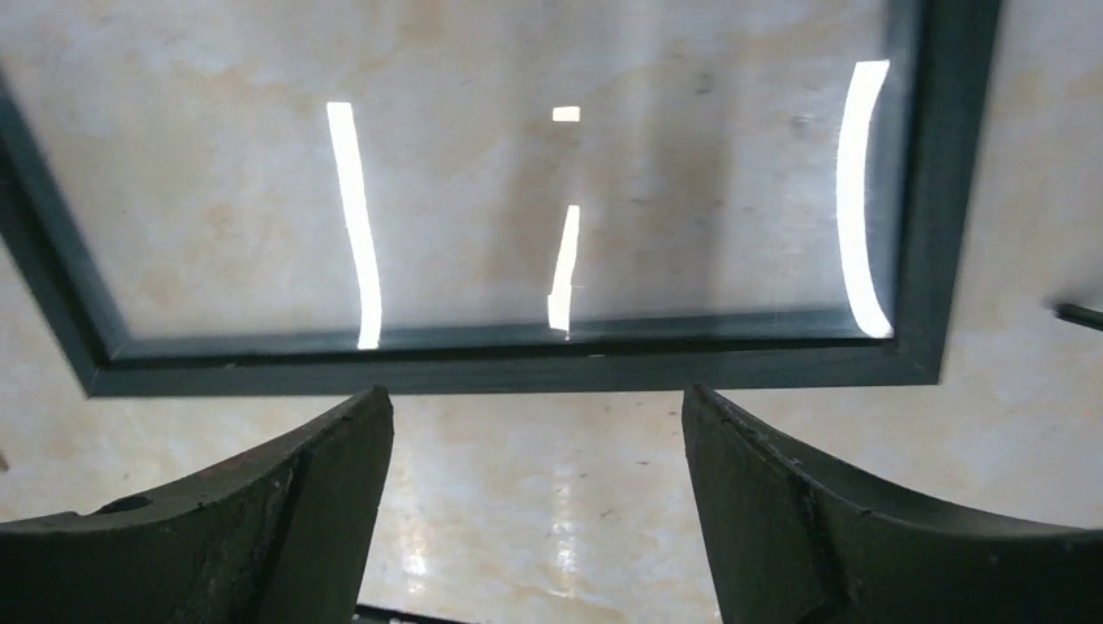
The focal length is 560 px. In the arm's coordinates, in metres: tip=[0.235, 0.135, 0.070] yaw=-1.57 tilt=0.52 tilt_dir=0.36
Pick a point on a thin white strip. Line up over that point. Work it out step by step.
Thin white strip: at (870, 70)
Going straight down, the gripper lands at: (571, 312)
Gap right in the image ≈ 0.083 m
Gap up in the image ≈ 0.081 m
Image right, in the arm's axes = (cos(yaw), sin(yaw)) = (cos(-1.57), sin(-1.57)) = (0.001, -1.000)
Image up, in the arm's axes = (-sin(yaw), cos(yaw)) = (1.000, 0.001)
Move = gap right * image right + gap up * image up = 0.083 * (0.001, -1.000) + 0.081 * (1.000, 0.001) = (0.081, -0.083) m
Target = tip + move = (0.235, 0.135) + (0.081, -0.083) = (0.316, 0.052) m
Length of the move = sqrt(0.081^2 + (-0.083)^2) = 0.116 m
Lined up before the move (within 0.02 m)? 0.116 >= 0.02, so no
